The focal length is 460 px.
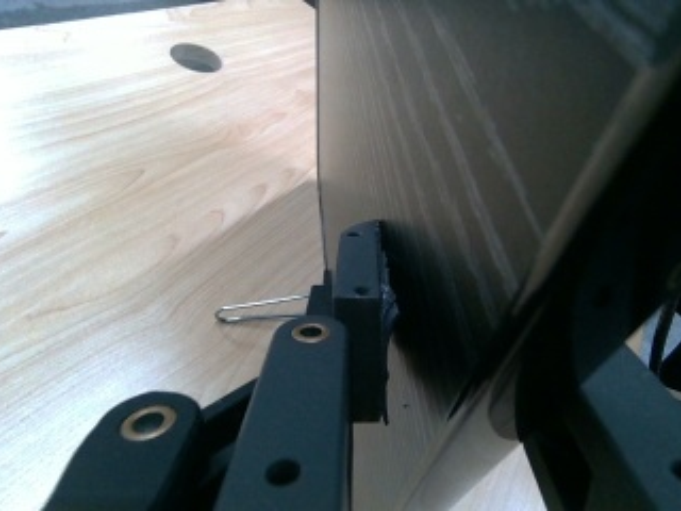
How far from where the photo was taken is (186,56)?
463 millimetres

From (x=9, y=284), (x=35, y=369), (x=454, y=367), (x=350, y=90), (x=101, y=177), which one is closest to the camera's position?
(x=454, y=367)

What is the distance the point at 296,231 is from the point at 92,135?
0.549ft

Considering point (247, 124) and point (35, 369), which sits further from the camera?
point (247, 124)

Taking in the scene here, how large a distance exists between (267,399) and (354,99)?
0.144 metres

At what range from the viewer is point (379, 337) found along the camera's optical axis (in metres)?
0.086

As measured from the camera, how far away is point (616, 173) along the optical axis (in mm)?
36

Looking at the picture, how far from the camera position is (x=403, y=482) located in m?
0.095

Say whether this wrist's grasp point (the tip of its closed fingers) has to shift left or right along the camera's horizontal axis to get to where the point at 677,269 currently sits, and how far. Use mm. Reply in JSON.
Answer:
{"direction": "right", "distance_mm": 17}

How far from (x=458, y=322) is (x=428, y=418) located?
0.89 inches

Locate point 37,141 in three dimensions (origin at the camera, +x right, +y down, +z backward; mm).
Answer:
(-212, -80, -336)

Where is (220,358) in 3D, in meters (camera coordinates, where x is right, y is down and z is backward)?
(-0.071, 0.061, -0.279)

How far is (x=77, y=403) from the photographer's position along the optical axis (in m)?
0.239

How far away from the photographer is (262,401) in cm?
6.2

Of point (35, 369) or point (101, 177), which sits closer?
point (35, 369)

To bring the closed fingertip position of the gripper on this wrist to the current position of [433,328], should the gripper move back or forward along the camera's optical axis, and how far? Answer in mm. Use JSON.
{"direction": "back", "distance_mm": 34}

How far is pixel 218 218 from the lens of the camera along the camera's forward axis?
1.139 ft

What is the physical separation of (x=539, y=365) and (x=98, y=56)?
473 millimetres

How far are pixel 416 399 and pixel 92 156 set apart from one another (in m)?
0.336

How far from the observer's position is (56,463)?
22.1 cm

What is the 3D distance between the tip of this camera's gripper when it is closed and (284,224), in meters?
0.263

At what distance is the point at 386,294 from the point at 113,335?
0.733 ft

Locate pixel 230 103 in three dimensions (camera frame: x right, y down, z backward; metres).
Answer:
(-0.102, -0.143, -0.440)

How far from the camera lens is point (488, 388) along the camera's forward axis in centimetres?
6.0

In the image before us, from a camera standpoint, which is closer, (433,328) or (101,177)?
(433,328)

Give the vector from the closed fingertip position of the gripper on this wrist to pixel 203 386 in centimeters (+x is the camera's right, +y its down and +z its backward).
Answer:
(-9.4, 7.2, -15.4)

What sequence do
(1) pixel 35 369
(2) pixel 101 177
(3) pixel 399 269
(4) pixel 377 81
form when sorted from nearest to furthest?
(3) pixel 399 269, (4) pixel 377 81, (1) pixel 35 369, (2) pixel 101 177
